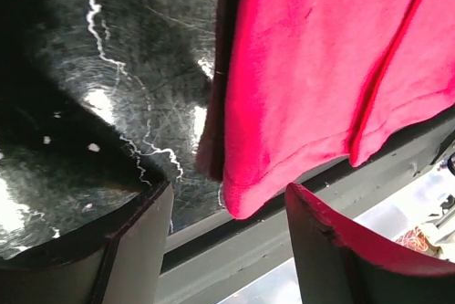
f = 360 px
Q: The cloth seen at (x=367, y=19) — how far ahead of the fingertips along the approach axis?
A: 0.044 m.
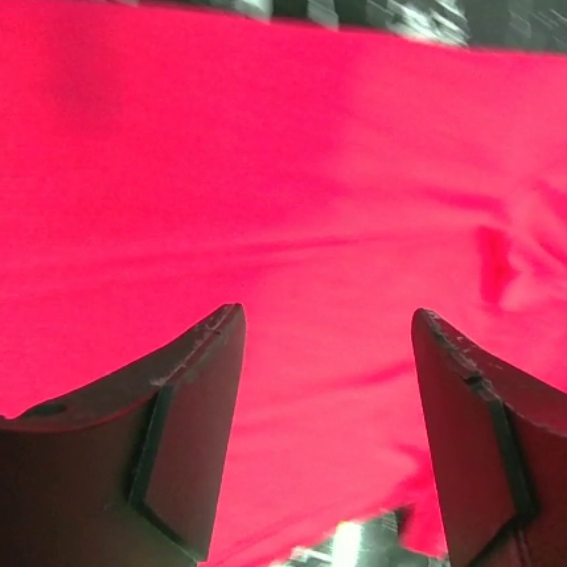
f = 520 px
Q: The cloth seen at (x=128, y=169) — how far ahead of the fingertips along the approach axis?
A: 0.083 m.
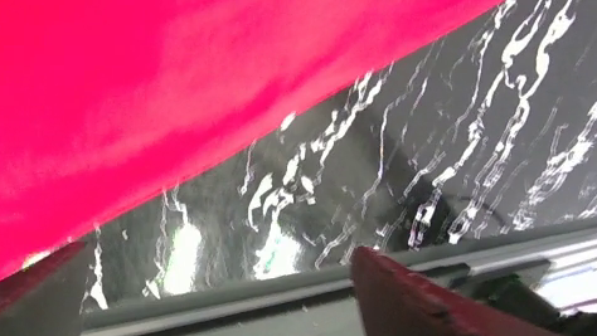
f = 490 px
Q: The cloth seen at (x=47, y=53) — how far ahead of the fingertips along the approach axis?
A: 0.084 m.
